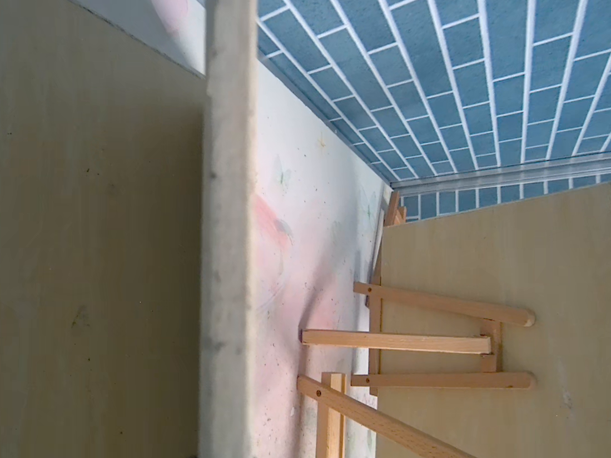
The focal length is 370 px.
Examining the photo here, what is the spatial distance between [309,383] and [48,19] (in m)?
0.446

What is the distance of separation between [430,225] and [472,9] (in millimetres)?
291

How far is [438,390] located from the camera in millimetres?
584

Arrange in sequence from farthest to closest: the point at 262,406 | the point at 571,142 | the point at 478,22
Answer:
the point at 571,142 → the point at 478,22 → the point at 262,406

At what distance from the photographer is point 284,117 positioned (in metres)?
0.498

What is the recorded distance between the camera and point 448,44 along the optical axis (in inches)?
20.02

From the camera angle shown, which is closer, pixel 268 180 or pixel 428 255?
pixel 268 180

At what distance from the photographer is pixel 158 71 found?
0.297 meters

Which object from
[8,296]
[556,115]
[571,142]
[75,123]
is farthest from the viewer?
[571,142]

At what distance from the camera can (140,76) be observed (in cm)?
27.9

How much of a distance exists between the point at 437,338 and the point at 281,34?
1.325 ft

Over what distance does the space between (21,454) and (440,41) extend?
0.554 metres

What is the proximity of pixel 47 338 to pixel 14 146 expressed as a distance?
0.359ft

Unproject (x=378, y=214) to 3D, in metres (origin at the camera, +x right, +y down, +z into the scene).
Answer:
(0.148, -0.026, 0.877)

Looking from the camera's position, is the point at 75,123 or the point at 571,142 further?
the point at 571,142

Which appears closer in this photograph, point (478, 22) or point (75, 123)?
point (75, 123)

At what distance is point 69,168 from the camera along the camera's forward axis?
217mm

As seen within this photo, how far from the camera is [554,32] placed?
1.641 feet

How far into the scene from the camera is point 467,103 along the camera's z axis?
0.663 m

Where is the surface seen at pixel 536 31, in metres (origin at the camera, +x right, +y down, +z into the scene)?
(0.244, -0.203, 0.495)

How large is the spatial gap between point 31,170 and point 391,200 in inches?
30.54

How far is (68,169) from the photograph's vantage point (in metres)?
0.217

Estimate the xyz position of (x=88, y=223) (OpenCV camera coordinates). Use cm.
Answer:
(-14.6, -0.3, 22.6)
